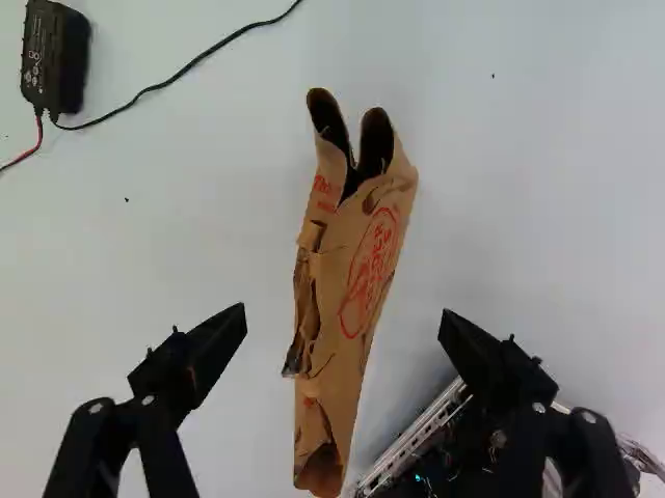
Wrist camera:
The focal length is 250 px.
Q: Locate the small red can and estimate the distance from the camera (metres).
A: I can't spot any small red can.
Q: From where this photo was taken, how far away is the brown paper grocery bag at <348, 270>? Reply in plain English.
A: Depth: 0.255 m.
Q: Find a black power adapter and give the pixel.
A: <73, 53>
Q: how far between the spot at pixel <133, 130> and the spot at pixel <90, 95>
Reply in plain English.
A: Roughly 0.103 m.
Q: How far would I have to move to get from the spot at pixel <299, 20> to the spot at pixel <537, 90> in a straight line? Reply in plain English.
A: Somewhere around 0.424 m.
